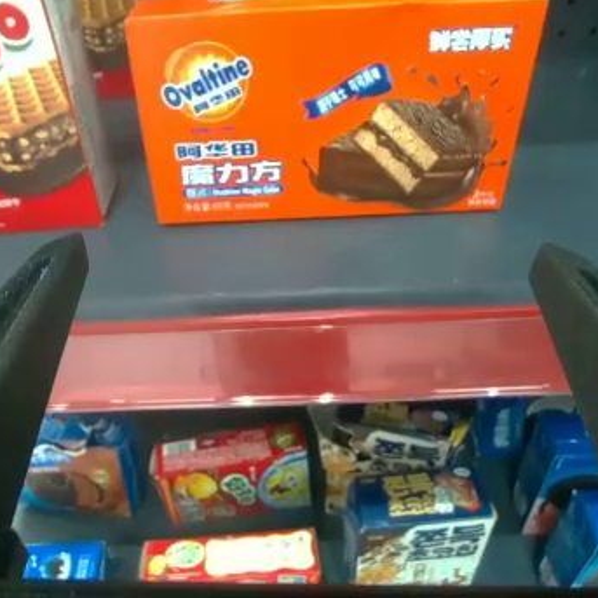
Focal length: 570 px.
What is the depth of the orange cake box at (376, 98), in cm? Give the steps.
Actual size ~ 17.2 cm
Edges: (140, 109), (526, 92)
Size in pixels = sqrt((526 - 140)**2 + (109 - 92)**2) = 386 px
Depth = focal length * actual size / size in pixels = 570 * 17.2 / 386 = 25.4 cm
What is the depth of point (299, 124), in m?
0.259
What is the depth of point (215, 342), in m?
0.242
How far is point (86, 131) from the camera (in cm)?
26.5
